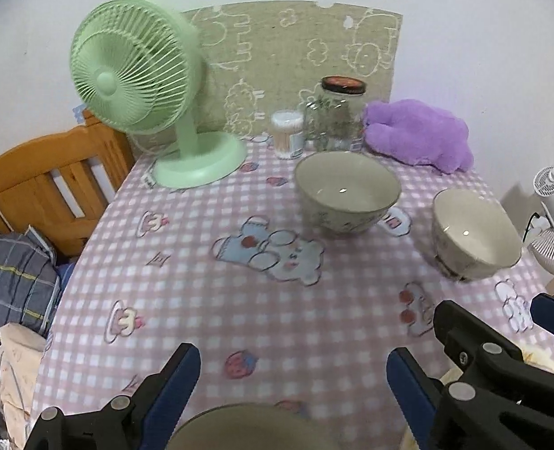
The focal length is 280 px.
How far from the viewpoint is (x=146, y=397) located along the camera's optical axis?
68mm

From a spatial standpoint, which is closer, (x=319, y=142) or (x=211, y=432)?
(x=211, y=432)

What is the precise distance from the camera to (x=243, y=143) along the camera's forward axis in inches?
20.75

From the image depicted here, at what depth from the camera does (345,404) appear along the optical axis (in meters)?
0.198

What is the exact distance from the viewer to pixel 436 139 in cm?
42.5

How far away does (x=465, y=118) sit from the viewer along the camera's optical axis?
477mm

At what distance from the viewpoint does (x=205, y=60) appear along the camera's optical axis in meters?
0.444

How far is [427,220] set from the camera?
360 millimetres

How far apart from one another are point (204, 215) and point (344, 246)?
7.70 inches

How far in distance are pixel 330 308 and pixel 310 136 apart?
30.8 cm

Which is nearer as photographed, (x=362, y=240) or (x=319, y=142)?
(x=362, y=240)

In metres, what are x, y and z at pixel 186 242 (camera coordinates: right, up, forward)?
(-0.119, -0.021, 0.346)

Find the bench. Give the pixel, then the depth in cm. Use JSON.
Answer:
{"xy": [73, 160], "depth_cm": 53.8}

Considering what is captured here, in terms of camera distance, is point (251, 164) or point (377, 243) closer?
point (377, 243)

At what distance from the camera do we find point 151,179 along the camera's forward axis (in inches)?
17.78

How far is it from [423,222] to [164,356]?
372 mm

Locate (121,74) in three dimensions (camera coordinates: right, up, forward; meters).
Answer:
(-0.183, 0.188, 0.255)

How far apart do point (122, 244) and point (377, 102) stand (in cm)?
50.1
